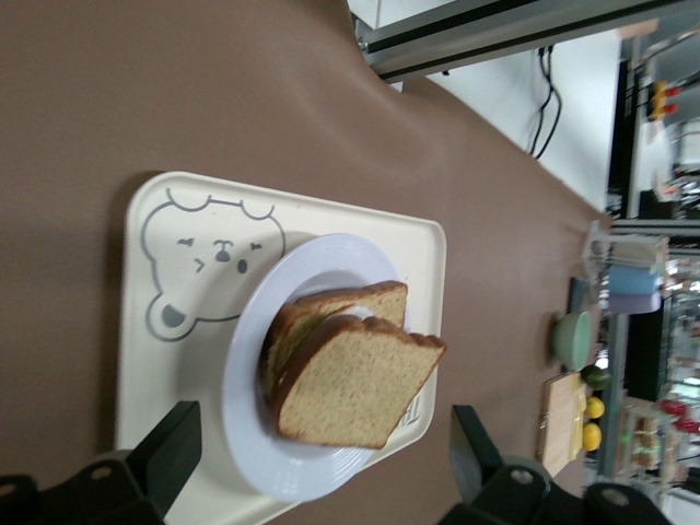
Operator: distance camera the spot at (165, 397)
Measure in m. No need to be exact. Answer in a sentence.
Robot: From the lens, the spot at (165, 397) is about 0.28 meters away.
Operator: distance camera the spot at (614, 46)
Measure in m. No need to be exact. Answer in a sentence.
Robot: From the lens, the spot at (614, 46) is about 1.26 meters away.
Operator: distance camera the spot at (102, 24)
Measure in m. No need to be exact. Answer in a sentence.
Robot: From the lens, the spot at (102, 24) is about 0.24 meters away.
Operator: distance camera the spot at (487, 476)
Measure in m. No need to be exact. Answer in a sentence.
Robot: From the lens, the spot at (487, 476) is about 0.11 meters away.
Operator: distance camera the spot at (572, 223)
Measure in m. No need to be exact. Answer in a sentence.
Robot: From the lens, the spot at (572, 223) is about 1.03 meters away.
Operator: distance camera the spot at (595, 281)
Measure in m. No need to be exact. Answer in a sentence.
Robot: From the lens, the spot at (595, 281) is about 1.14 meters away.
